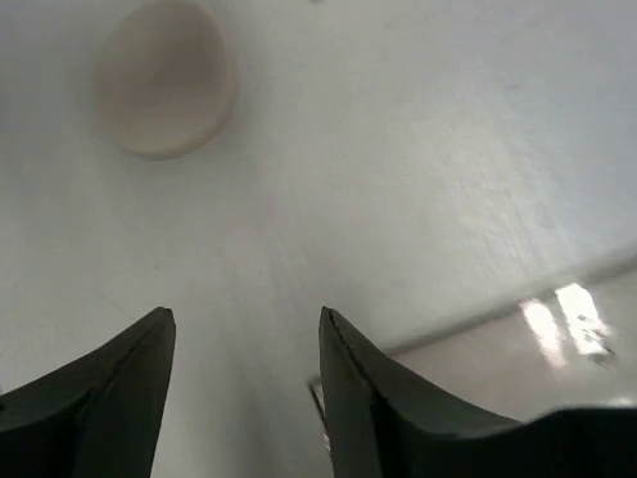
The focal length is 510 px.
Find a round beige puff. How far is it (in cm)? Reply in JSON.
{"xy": [166, 71], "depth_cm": 27.7}
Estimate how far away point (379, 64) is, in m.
0.252
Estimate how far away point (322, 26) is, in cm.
26.2
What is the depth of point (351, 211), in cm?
25.3
